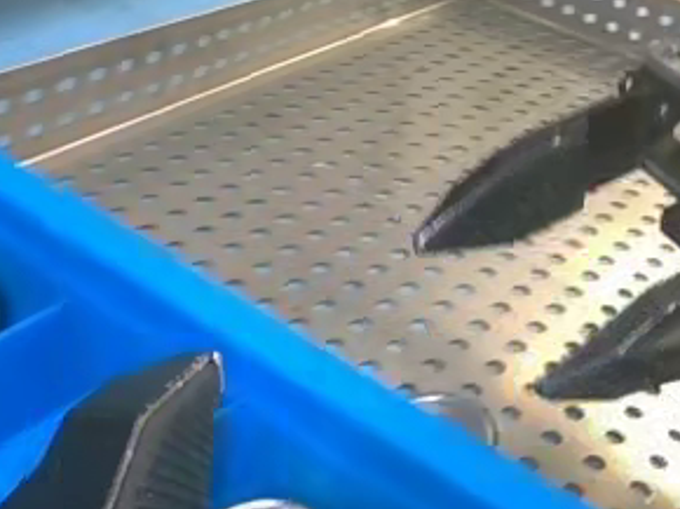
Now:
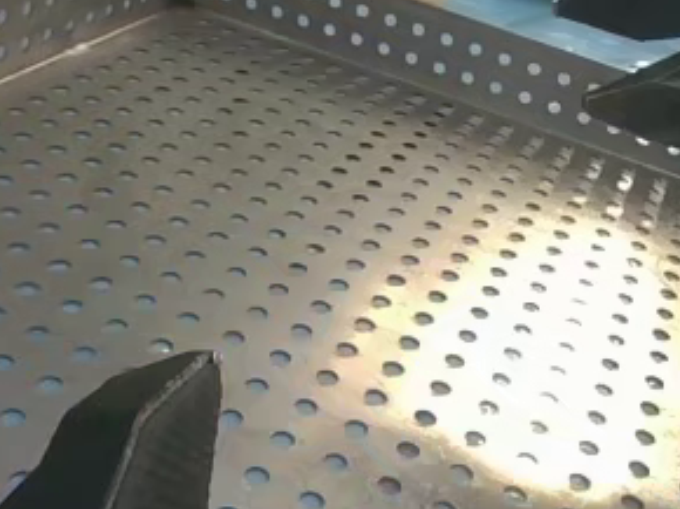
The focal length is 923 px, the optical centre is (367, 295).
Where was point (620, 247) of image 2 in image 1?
out of view
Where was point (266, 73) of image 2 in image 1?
[532, 50]
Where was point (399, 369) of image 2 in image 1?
[610, 261]
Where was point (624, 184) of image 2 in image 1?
out of view
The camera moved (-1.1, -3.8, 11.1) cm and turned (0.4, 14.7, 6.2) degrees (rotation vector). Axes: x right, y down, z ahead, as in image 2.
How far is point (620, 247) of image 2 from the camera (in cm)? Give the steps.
Same point in image 1: out of view, so can't triangulate
Depth ≈ 35.2 cm
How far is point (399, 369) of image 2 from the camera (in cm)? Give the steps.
Same point in image 1: (610, 261)
Lens distortion: small
With the camera's turn undone = (610, 261) rotated by (-0.4, -14.7, -6.2) degrees = (364, 256)
Disparity in y = 256 - 369 = -113 px
Pixels from centre = 256 - 295 = -39 px
Depth = (focal length × move down - pixels from centre × move ahead) / disparity = (923 × (-3.8) - (-39) × 11.1) / (-113) = (-3507.4 - (-432.9)) / (-113) = -3074.5 / (-113) = 27.2 cm
